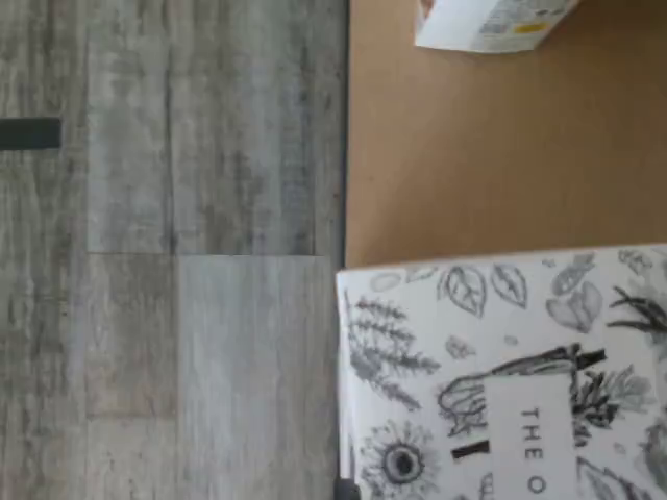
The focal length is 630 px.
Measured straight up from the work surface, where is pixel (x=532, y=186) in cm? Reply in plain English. Its height is 0.0 cm.
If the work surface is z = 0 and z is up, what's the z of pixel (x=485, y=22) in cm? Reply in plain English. It's 4.2 cm up.
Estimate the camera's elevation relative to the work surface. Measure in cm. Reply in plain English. It's 30.8 cm up.
